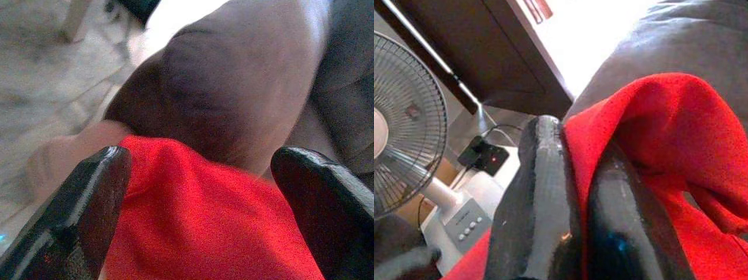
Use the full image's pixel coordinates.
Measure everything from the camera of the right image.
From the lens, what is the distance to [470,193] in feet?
2.750

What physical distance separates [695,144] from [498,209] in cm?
5.0

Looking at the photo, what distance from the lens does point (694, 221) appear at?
0.092 m

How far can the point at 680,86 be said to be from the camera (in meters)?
0.074

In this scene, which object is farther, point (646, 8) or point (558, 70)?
point (558, 70)

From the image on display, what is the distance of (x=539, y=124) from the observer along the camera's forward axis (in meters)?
0.080

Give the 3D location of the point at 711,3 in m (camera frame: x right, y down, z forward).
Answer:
(0.273, -0.249, 0.579)

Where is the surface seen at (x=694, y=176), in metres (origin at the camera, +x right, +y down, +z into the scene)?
(0.035, 0.010, 0.085)

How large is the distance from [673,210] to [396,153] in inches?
21.31

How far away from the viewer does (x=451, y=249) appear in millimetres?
751

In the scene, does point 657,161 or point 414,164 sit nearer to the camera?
point 657,161

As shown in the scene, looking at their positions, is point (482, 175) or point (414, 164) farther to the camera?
point (482, 175)

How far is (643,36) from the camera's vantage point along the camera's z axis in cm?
57.2

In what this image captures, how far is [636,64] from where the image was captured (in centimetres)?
51.7

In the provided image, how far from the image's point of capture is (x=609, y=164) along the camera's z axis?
0.219 feet

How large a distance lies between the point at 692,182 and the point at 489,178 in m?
0.818

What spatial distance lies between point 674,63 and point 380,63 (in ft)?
1.571

